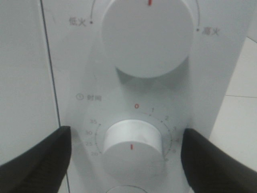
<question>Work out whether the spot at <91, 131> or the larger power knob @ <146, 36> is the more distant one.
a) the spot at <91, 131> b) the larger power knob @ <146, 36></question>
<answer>a) the spot at <91, 131></answer>
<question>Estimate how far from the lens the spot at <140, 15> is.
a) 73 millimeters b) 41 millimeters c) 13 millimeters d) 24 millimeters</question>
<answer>a) 73 millimeters</answer>
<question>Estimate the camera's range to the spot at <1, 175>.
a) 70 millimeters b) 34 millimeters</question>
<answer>a) 70 millimeters</answer>
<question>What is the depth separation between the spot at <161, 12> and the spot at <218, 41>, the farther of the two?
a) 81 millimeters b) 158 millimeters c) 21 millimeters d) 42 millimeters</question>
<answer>c) 21 millimeters</answer>
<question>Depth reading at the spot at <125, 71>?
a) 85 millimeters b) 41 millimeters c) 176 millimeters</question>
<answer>a) 85 millimeters</answer>
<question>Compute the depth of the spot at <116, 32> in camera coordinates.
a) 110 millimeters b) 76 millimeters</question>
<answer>b) 76 millimeters</answer>
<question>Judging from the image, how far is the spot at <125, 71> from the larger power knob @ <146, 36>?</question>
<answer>17 millimeters</answer>
